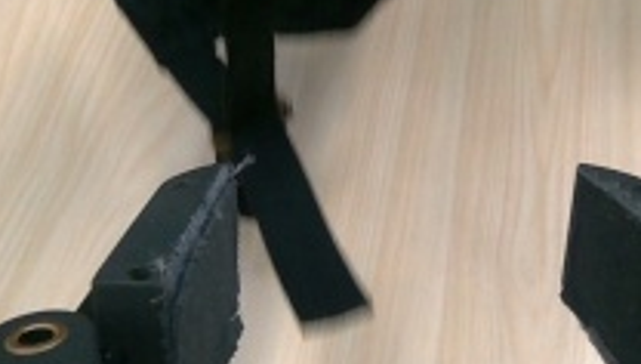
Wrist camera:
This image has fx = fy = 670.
[INFO] point [380, 288] z-depth: 271 millimeters
[INFO] depth at point [90, 165]: 322 millimeters
[INFO] point [81, 232] depth (from camera): 300 millimeters
[INFO] nearer of point [405, 239] and point [143, 140]: point [405, 239]
[INFO] point [143, 140] to point [81, 232] dist: 55 millimeters
[INFO] point [522, 300] depth estimate: 262 millimeters
[INFO] point [359, 340] distance from viewpoint: 259 millimeters
